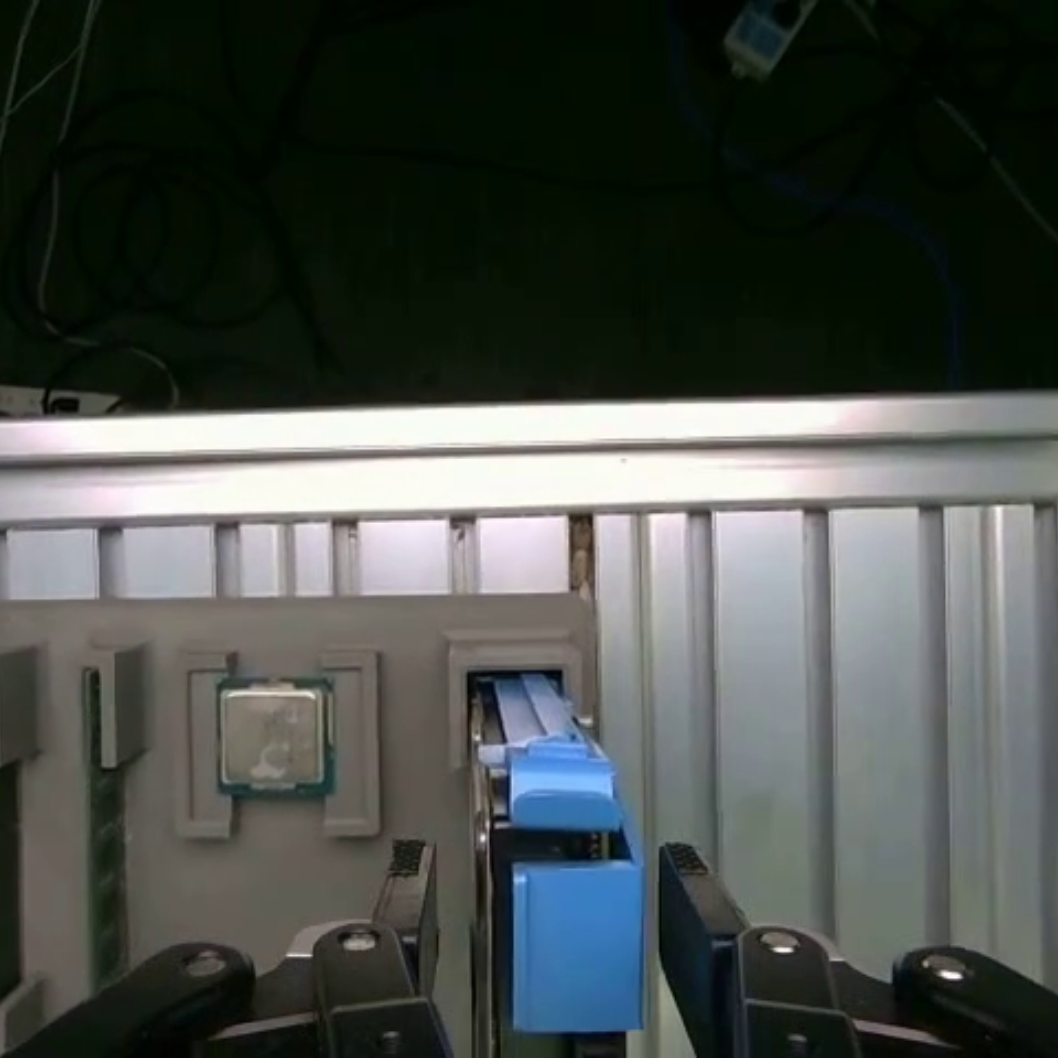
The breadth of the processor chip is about 0.036 meters.
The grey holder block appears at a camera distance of 0.286 meters.
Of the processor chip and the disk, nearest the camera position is the disk.
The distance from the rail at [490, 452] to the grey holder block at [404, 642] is 0.069 meters.
